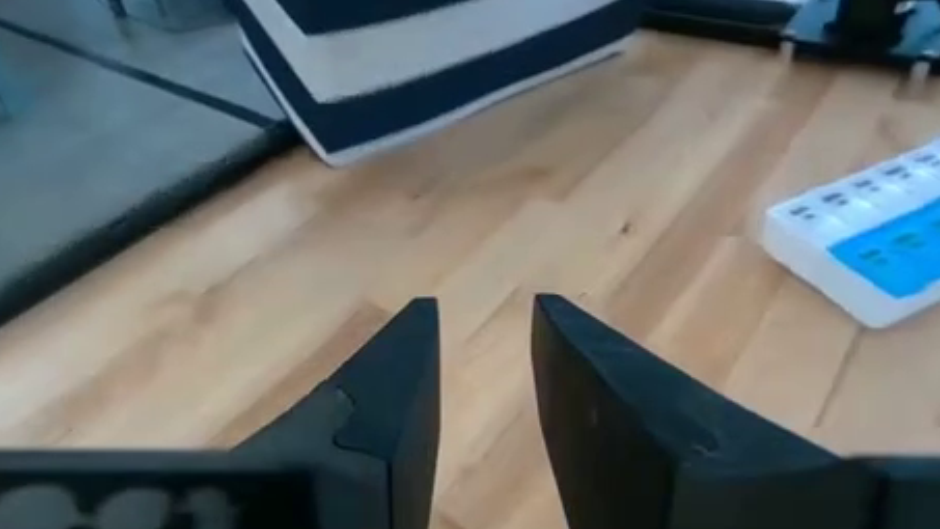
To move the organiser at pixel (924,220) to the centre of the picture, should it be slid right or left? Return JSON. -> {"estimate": "left"}
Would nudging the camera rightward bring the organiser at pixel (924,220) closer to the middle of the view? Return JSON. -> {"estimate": "yes"}
